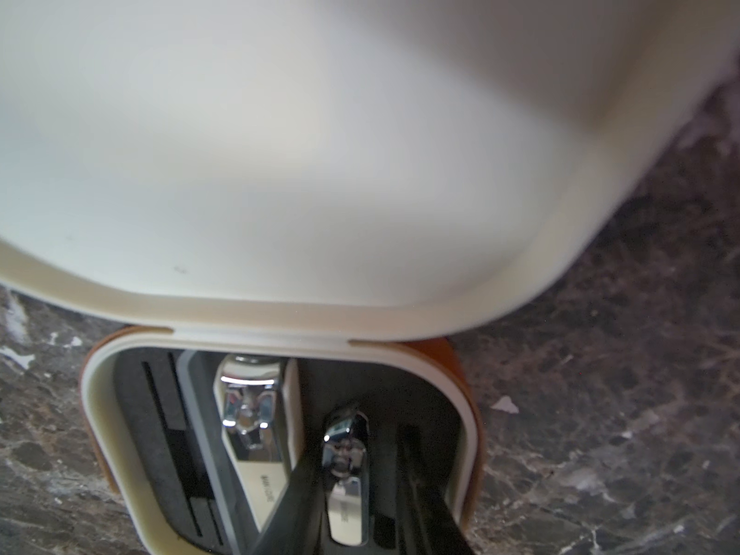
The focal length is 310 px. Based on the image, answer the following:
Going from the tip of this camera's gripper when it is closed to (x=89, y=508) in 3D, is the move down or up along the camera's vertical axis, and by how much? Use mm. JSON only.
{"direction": "down", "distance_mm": 45}

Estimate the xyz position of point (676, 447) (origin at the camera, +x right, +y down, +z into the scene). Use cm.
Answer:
(9.5, 5.0, 10.0)

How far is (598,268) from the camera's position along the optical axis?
8.1 cm

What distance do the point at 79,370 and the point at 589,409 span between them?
16.7 cm

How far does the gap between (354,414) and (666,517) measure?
0.12 meters

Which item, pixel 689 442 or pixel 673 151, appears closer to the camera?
pixel 673 151

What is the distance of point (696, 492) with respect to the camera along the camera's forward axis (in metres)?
0.11

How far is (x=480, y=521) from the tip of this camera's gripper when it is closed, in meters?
0.06

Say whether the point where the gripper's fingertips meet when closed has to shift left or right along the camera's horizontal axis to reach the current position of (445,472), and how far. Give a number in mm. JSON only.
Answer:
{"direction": "right", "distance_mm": 26}

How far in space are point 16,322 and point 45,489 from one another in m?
0.09

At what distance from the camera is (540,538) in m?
0.12

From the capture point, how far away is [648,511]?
11.2cm

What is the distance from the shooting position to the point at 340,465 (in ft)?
0.28

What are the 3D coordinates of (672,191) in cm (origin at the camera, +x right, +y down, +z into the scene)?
(6.7, -1.8, 7.3)

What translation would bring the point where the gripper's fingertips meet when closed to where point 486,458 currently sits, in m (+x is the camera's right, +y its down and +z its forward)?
(0.043, 0.005, 0.013)

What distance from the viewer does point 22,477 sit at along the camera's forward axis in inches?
4.99

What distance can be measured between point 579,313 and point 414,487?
60mm

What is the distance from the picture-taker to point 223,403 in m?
0.07

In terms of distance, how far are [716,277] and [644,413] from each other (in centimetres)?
4.1

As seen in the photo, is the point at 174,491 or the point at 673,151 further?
the point at 174,491

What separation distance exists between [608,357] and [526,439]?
0.04 m

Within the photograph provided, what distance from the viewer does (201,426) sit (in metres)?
0.08

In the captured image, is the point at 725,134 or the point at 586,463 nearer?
the point at 725,134

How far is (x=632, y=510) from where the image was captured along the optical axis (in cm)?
11.2

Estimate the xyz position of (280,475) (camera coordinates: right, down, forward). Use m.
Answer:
(-0.024, 0.050, 0.082)
